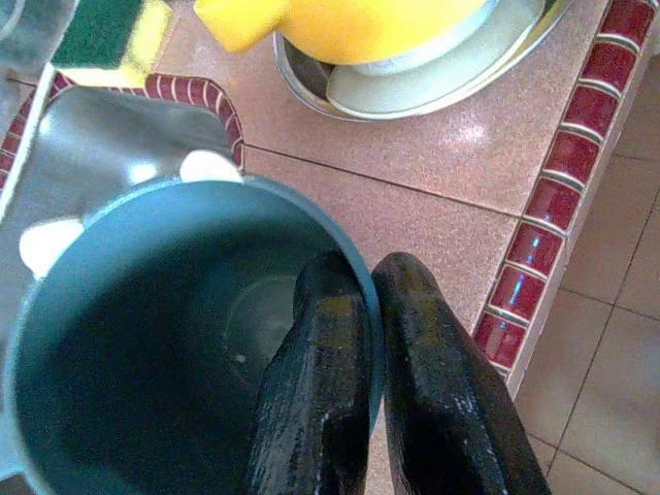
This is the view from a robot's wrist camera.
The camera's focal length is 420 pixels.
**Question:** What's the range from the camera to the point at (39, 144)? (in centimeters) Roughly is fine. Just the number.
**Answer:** 42

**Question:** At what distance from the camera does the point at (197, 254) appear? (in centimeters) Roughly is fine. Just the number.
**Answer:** 11

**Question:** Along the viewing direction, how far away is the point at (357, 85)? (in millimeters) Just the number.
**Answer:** 175

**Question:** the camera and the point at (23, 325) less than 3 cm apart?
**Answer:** No

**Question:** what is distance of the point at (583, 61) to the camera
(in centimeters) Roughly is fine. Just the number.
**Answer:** 17

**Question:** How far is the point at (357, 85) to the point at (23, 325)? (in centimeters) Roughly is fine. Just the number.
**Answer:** 15

